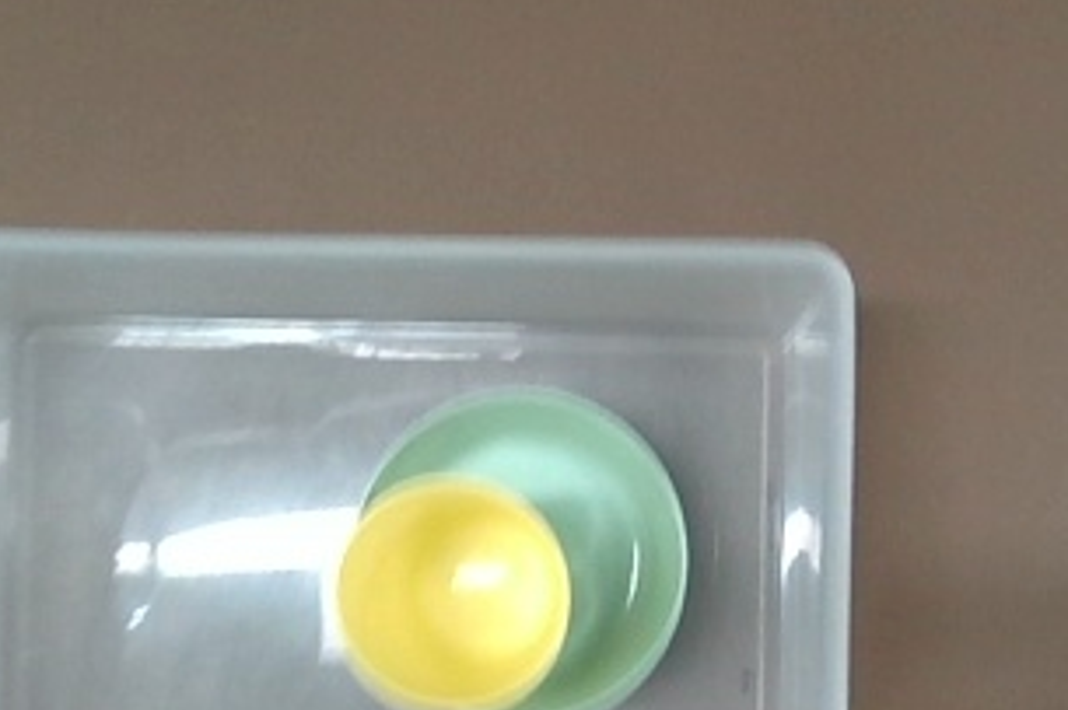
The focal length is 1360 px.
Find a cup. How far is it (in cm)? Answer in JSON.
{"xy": [456, 592], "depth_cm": 43.4}
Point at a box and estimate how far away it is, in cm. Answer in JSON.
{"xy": [810, 592], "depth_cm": 45.9}
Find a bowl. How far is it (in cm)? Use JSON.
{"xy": [632, 557], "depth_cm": 49.3}
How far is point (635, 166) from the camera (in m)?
0.530
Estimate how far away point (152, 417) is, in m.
0.526
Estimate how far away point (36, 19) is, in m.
0.529
